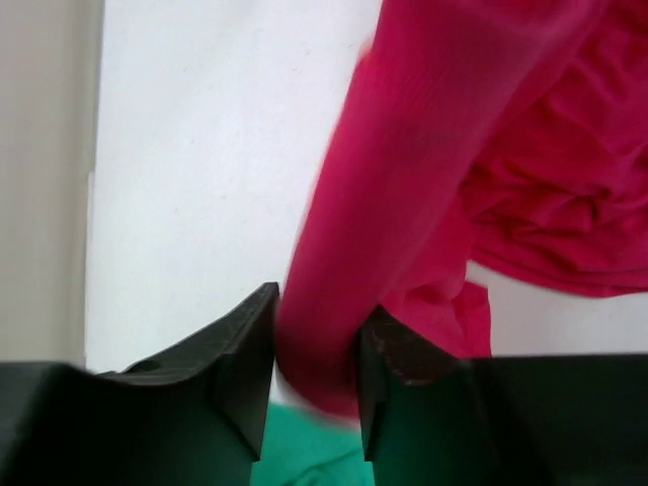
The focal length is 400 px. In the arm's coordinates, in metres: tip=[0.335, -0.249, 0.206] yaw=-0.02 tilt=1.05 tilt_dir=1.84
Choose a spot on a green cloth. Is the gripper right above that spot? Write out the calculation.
Green cloth: pixel (309, 451)
Where the gripper would land: (425, 286)
Offset right in the picture ≈ -0.103 m
Offset up in the picture ≈ -0.142 m
Picture right, in the arm's axes = (cos(yaw), sin(yaw)) = (cos(-0.02), sin(-0.02)) = (1.000, -0.020)
Picture up, in the arm's axes = (-sin(yaw), cos(yaw)) = (0.020, 1.000)
Move = offset right × picture right + offset up × picture up = -0.103 × (1.000, -0.020) + (-0.142) × (0.020, 1.000) = (-0.106, -0.140) m
New position = tip + move = (0.335, -0.249) + (-0.106, -0.140) = (0.229, -0.389) m
Length of the move = √((-0.106)² + (-0.140)²) = 0.176 m
Lined up (within 0.02 m)? 0.176 ≥ 0.02, so no
